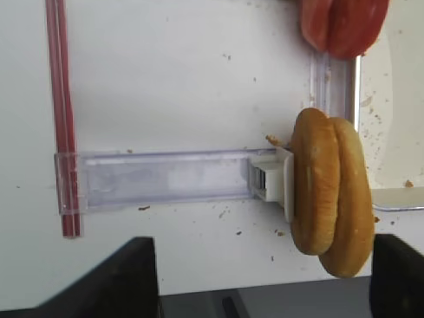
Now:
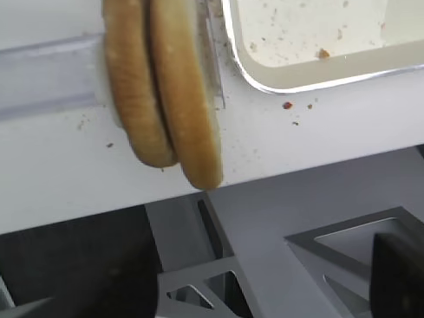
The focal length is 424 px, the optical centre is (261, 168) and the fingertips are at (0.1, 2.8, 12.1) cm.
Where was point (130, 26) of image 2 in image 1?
[333, 155]
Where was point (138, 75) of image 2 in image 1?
[334, 187]
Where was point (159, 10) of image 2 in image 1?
[347, 147]
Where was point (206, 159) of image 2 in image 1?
[365, 252]
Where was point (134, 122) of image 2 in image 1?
[323, 219]
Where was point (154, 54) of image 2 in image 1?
[343, 174]
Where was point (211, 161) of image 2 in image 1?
[366, 254]
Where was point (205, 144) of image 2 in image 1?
[368, 241]
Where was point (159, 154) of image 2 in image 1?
[327, 244]
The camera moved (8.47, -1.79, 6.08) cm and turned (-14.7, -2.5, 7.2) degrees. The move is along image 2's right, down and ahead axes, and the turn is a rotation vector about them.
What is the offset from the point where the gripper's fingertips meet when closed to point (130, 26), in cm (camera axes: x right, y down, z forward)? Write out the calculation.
Same point in image 1: (333, 155)
Lens distortion: small
Without the rotation = (333, 155) rotated by (14.7, 2.5, -7.2) degrees = (347, 32)
Parallax in x = 347 - 130 = 217 px
Pixels from centre = 347 - 261 = 86 px
Depth = (focal length · move right - pixels from centre · move ahead) / parallax = (424 · 8.47 - 86 · 6.08) / 217 = (3591.28 - 522.88) / 217 = 3068.4 / 217 = 14.1 cm
Right of the camera = (x - centre x) · depth / focal length = (130 - 261) · 14.1 / 424 = -4.4 cm
Down from the camera = (y - centre y) · depth / focal length = (26 - 168) · 14.1 / 424 = -4.7 cm
Offset = (right, down, depth) - fingertips = (-4.4, -4.7, 14.1) - (0.1, 2.8, 12.1) = (-4.5, -7.5, 2.0) cm
Is that point where the fingertips would close? no
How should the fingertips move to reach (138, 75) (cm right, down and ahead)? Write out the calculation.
Same point in image 1: (334, 187)
Lens distortion: small
Without the rotation = (334, 187) rotated by (14.7, 2.5, -7.2) degrees = (350, 66)
Parallax in x = 350 - 138 = 212 px
Pixels from centre = 350 - 261 = 89 px
Depth = (focal length · move right - pixels from centre · move ahead) / parallax = (424 · 8.47 - 89 · 6.08) / 212 = (3591.28 - 541.12) / 212 = 3050.16 / 212 = 14.4 cm
Right of the camera = (x - centre x) · depth / focal length = (138 - 261) · 14.4 / 424 = -4.2 cm
Down from the camera = (y - centre y) · depth / focal length = (75 - 168) · 14.4 / 424 = -3.2 cm
Offset = (right, down, depth) - fingertips = (-4.2, -3.2, 14.4) - (0.1, 2.8, 12.1) = (-4.3, -6.0, 2.3) cm
Is that point where the fingertips would close? no
